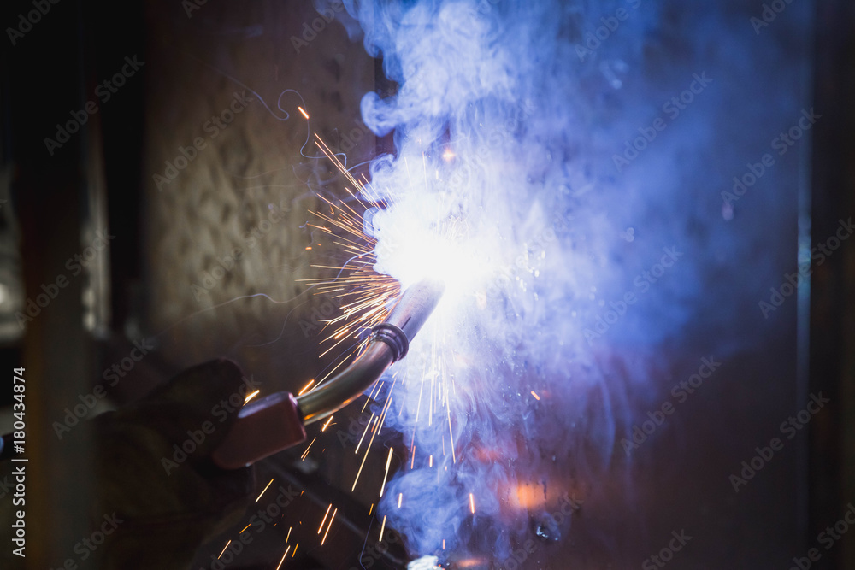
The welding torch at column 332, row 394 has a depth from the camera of 41.2 cm.
